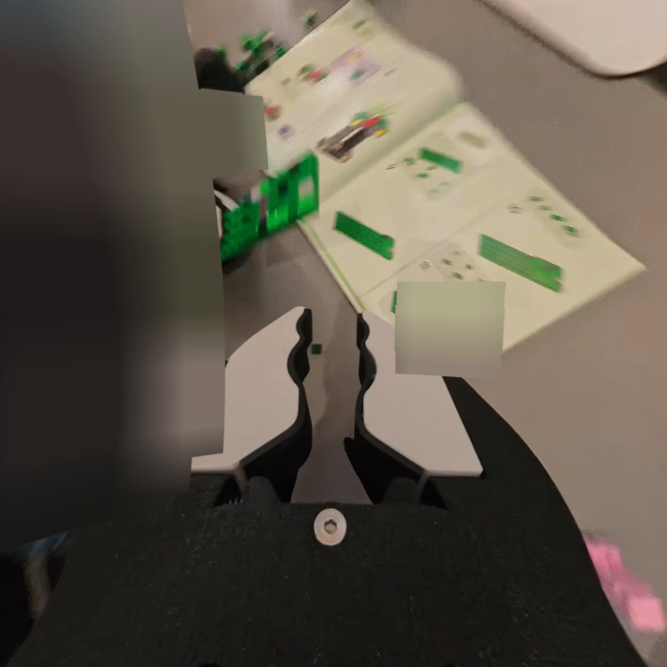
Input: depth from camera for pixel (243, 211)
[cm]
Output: Somewhere near 17 centimetres.
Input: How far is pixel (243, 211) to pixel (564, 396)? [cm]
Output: Best guess: 24 centimetres.
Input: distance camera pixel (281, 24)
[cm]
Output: 32 centimetres or so.
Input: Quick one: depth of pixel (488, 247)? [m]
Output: It's about 0.22 metres away.
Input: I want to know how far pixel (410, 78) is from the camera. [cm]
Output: About 25 centimetres from the camera.
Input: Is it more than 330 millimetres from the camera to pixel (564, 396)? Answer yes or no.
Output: no
